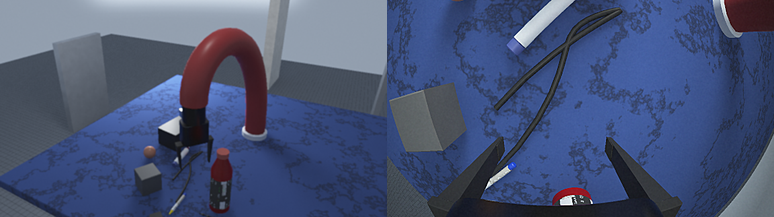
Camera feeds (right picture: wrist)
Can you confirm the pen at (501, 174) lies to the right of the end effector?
no
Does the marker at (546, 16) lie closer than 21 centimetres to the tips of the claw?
yes
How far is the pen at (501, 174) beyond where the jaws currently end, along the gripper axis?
about 1.7 inches
